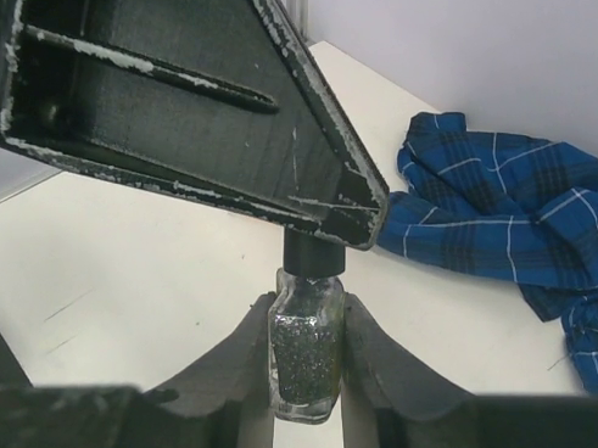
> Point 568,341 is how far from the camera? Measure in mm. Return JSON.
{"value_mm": 537}
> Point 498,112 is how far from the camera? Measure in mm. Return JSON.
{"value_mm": 711}
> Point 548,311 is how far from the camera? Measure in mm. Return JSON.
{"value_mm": 556}
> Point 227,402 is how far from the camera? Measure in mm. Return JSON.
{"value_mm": 69}
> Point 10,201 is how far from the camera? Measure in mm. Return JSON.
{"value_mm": 665}
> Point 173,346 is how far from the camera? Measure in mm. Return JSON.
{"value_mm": 535}
